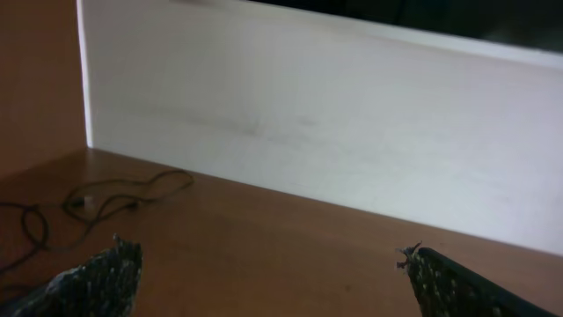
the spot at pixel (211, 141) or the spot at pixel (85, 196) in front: the spot at pixel (85, 196)
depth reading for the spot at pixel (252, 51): 58.9 cm
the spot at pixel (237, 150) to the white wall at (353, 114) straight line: 27.0 cm
